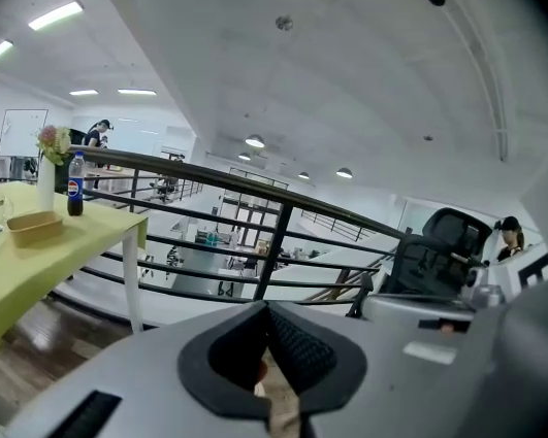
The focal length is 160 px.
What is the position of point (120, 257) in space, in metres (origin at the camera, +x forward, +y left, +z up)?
(0.644, 0.884, -0.213)

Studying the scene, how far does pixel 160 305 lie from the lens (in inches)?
31.84

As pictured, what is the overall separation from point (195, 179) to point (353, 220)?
3.263ft

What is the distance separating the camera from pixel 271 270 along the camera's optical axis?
934mm

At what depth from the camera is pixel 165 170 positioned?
24.72 inches

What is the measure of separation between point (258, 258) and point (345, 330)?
2.831 ft

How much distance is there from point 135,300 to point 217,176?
0.770 m

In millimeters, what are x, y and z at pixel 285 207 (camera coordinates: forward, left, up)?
(867, -64, 64)

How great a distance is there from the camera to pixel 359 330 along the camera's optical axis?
0.201ft

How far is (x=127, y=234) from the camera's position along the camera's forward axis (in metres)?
0.457

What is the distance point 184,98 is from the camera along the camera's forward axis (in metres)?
2.066

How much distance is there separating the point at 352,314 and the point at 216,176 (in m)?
1.211

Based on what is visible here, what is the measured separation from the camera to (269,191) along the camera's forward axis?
0.798m

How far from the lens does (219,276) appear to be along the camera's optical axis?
861 mm

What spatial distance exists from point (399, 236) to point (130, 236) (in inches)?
76.27

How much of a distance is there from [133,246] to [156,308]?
55.8cm

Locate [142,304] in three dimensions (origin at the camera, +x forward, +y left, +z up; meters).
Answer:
(0.746, 0.865, -0.568)

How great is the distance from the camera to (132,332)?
58.1 cm
